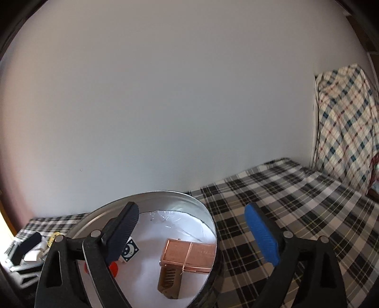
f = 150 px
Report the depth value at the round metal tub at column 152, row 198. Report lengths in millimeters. approximately 283 millimeters
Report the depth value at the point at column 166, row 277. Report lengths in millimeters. approximately 136 millimeters
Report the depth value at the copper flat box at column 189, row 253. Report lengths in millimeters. approximately 155 millimeters
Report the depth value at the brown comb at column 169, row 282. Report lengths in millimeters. approximately 129 millimeters
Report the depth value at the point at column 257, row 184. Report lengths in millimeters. approximately 333 millimeters
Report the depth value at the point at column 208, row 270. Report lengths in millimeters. approximately 135 millimeters
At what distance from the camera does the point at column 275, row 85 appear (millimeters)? approximately 342 millimeters
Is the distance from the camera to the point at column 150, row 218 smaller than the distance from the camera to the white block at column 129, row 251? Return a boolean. false
